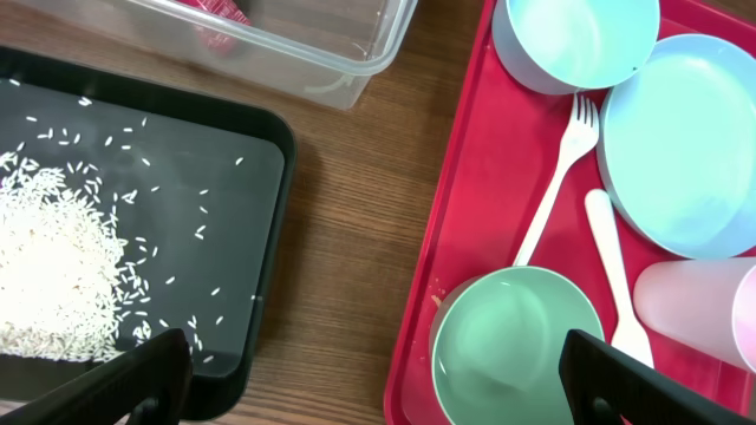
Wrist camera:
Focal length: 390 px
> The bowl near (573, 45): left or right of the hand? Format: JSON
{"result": "right"}
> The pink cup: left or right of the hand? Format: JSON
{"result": "right"}
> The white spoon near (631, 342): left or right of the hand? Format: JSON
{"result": "right"}
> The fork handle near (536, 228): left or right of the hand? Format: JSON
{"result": "right"}
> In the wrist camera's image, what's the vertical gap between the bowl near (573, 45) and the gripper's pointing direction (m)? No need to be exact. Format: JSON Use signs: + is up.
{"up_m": 0.06}
